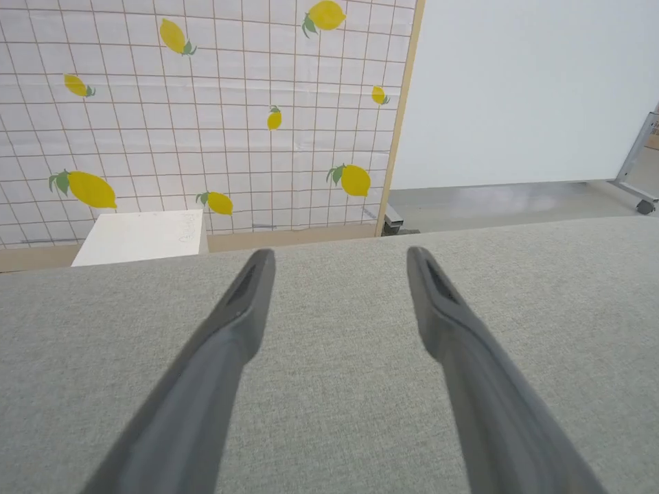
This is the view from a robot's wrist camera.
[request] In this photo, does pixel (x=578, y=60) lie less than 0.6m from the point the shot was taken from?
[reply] no
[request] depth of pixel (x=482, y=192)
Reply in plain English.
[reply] Around 1.310m.
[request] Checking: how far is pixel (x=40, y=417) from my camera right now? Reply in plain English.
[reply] It's 0.177m away.
